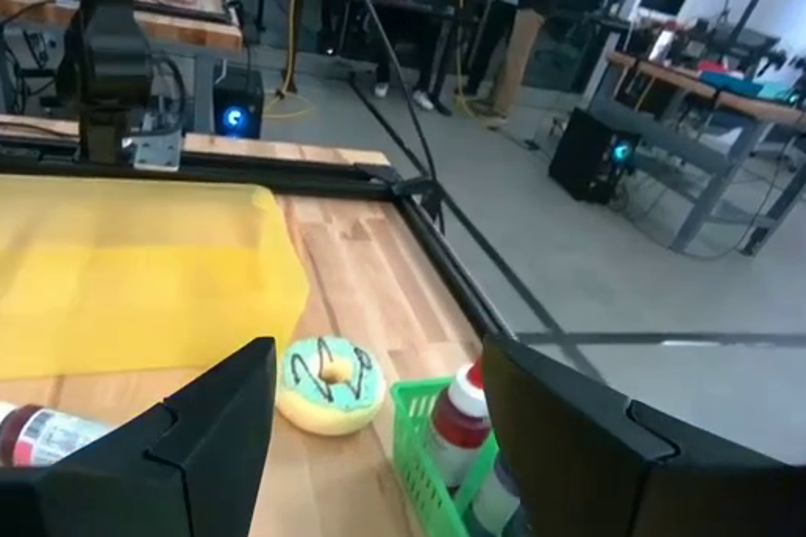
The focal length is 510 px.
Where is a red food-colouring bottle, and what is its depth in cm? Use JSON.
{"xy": [461, 423], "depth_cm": 28.1}
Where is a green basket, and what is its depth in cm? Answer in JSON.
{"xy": [441, 508], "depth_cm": 27.1}
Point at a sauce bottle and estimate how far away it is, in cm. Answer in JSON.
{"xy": [30, 434], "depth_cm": 27.5}
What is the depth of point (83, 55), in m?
0.494
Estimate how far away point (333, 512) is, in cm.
30.5
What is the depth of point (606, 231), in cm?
294.1
